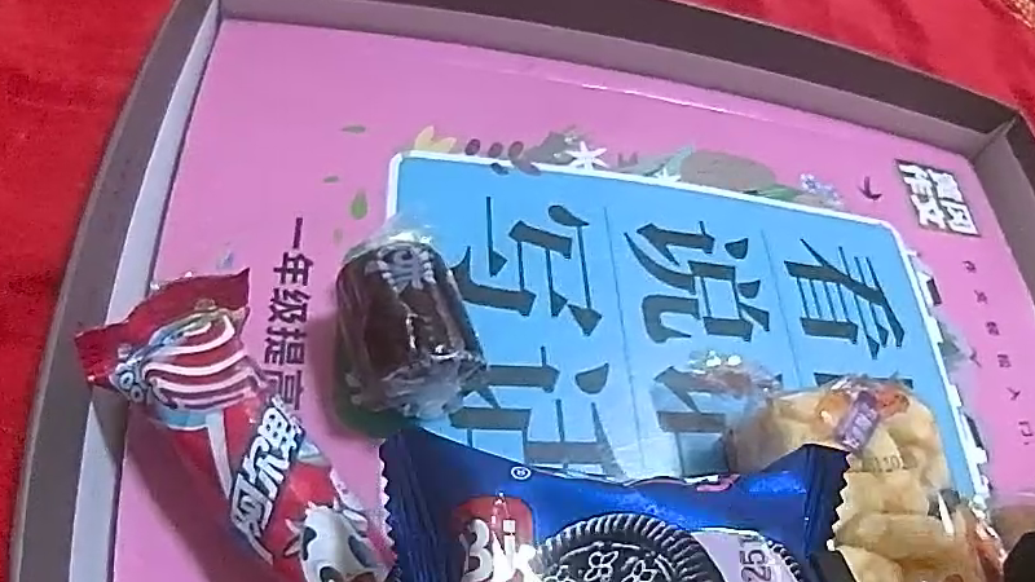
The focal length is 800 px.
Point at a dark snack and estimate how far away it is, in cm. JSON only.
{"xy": [412, 353], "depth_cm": 15.0}
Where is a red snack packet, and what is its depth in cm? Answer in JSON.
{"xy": [175, 353], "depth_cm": 13.3}
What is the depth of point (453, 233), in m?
0.196
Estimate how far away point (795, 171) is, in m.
0.257
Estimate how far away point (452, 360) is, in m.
0.153
